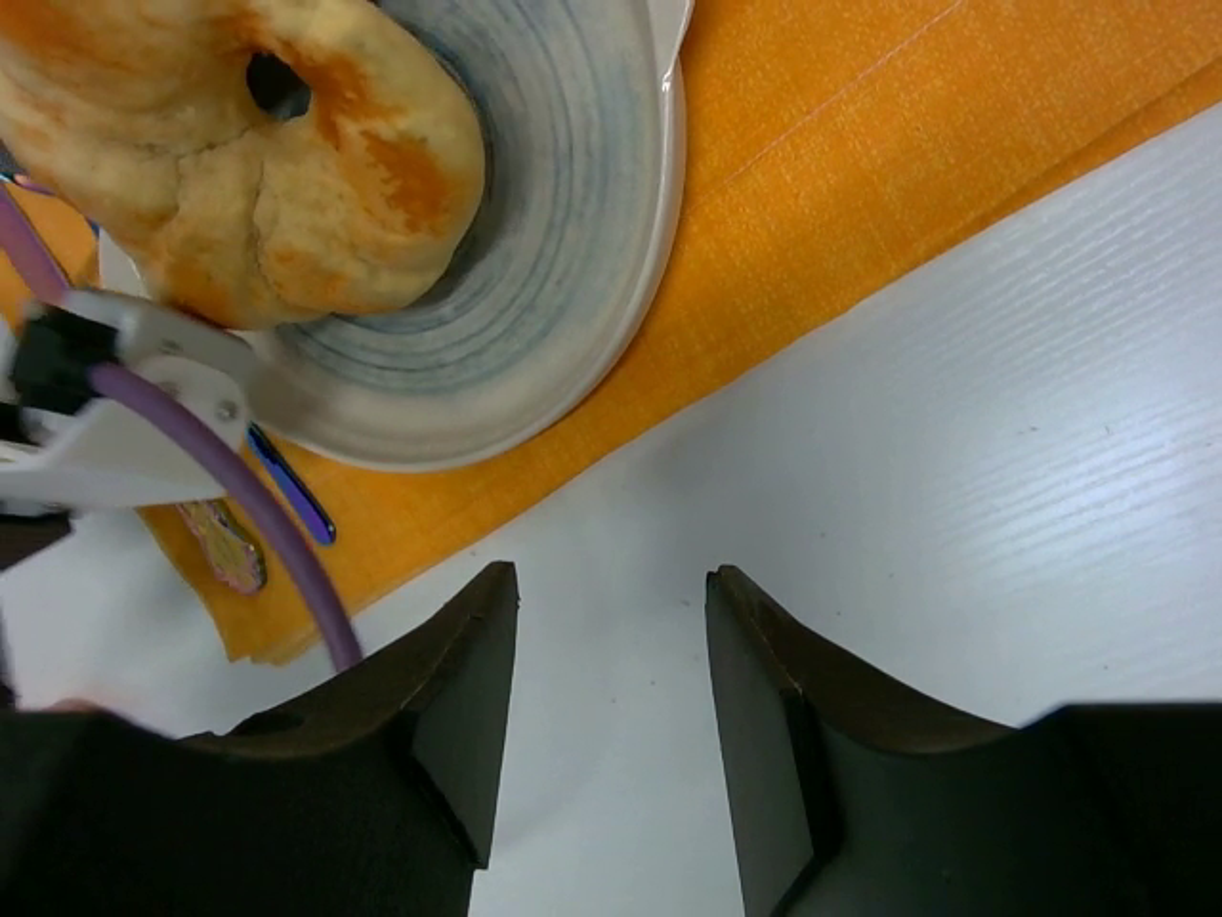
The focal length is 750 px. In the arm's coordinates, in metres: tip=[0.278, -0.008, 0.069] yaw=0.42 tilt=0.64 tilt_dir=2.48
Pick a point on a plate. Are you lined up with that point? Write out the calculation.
Plate: at (440, 383)
Going straight down, the gripper lands at: (710, 458)
Error right in the image ~ -0.084 m
Error up in the image ~ 0.021 m
Image right, in the arm's axes = (cos(yaw), sin(yaw)) = (cos(0.42), sin(0.42)) = (0.913, 0.408)
Image up, in the arm's axes = (-sin(yaw), cos(yaw)) = (-0.408, 0.913)
Move = error right * image right + error up * image up = -0.084 * (0.913, 0.408) + 0.021 * (-0.408, 0.913) = (-0.085, -0.015) m
New position = tip + move = (0.278, -0.008) + (-0.085, -0.015) = (0.193, -0.023) m
Length of the move = sqrt((-0.085)**2 + (-0.015)**2) = 0.086 m
Lined up (within 0.02 m)? 0.086 >= 0.02, so no
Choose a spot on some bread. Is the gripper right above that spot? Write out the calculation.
Bread: at (256, 220)
Going straight down, the gripper lands at: (710, 458)
Error right in the image ~ -0.102 m
Error up in the image ~ 0.069 m
Image right, in the arm's axes = (cos(yaw), sin(yaw)) = (cos(0.42), sin(0.42)) = (0.913, 0.408)
Image up, in the arm's axes = (-sin(yaw), cos(yaw)) = (-0.408, 0.913)
Move = error right * image right + error up * image up = -0.102 * (0.913, 0.408) + 0.069 * (-0.408, 0.913) = (-0.121, 0.021) m
New position = tip + move = (0.278, -0.008) + (-0.121, 0.021) = (0.157, 0.013) m
Length of the move = sqrt((-0.121)**2 + 0.021**2) = 0.123 m
Lined up (within 0.02 m)? 0.123 >= 0.02, so no
